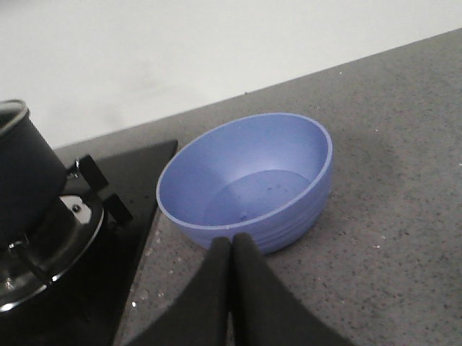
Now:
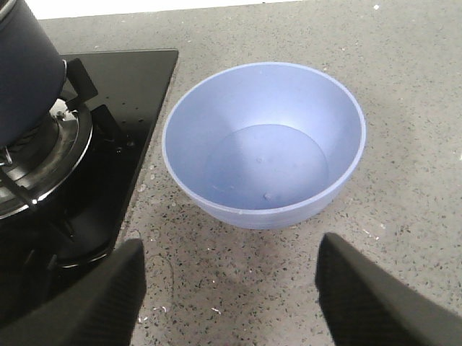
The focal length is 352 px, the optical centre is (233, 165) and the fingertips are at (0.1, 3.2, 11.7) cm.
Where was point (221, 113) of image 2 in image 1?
[212, 169]
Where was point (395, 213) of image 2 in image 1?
[390, 221]
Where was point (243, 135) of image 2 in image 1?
[235, 185]
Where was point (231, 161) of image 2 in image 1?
[225, 207]
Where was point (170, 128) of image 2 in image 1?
[163, 184]
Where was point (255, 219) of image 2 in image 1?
[242, 232]
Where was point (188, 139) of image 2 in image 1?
[184, 194]
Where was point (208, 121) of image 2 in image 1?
[200, 177]
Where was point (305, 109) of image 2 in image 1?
[285, 149]
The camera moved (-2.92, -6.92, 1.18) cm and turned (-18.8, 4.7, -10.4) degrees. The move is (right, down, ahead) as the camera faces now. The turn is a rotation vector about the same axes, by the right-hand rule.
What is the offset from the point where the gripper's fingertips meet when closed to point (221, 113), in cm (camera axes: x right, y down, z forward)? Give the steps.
In image 1: (212, 169)
Lens distortion: small
With the camera's turn undone = (212, 169) rotated by (18.8, -4.7, 10.4) degrees = (191, 43)
Disparity in y = 43 - 113 = -70 px
Pixels from centre = 43 - 165 = -122 px
Depth = (focal length · move down - pixels from centre · move ahead) / disparity = (352 · (-6.92) - (-122) · 1.18) / (-70) = (-2435.84 - (-143.96)) / (-70) = -2291.88 / (-70) = 32.7 cm
Right of the camera = (x - centre x) · depth / focal length = (221 - 233) · 32.7 / 352 = -1.1 cm
Down from the camera = (y - centre y) · depth / focal length = (113 - 165) · 32.7 / 352 = -4.8 cm
From the fingertips = (right, down, depth) - fingertips = (-1.1, -4.8, 32.7) - (0.1, 3.2, 11.7) = (-1.2, -8.0, 21.0) cm
Between the fingers? no
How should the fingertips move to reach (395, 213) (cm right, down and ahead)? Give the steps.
In image 1: (390, 221)
Lens distortion: small
With the camera's turn undone = (390, 221) rotated by (18.8, -4.7, 10.4) degrees = (353, 129)
Disparity in y = 129 - 213 = -84 px
Pixels from centre = 129 - 165 = -36 px
Depth = (focal length · move down - pixels from centre · move ahead) / disparity = (352 · (-6.92) - (-36) · 1.18) / (-84) = (-2435.84 - (-42.48)) / (-84) = -2393.36 / (-84) = 28.5 cm
Right of the camera ≈ 13.0 cm
Down from the camera ≈ 3.9 cm
From the fingertips = (right, down, depth) - fingertips = (13.0, 3.9, 28.5) - (0.1, 3.2, 11.7) = (12.9, 0.7, 16.8) cm
Between the fingers? no
